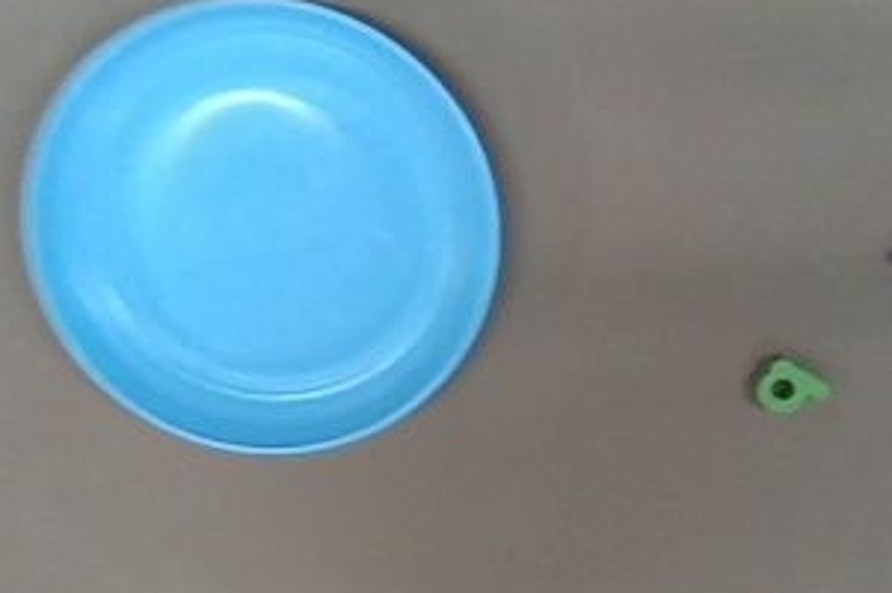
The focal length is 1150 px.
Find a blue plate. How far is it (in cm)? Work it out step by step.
Location: (262, 217)
Opposite edges: (22, 223), (502, 223)
Span in the image = 502 - 22 = 480 px
Actual span: about 20.1 cm
Depth = focal length * actual span / span in the image = 1150 * 20.1 / 480 = 48.2 cm
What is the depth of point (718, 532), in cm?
57.8
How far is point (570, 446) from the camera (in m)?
0.557
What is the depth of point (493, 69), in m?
0.493
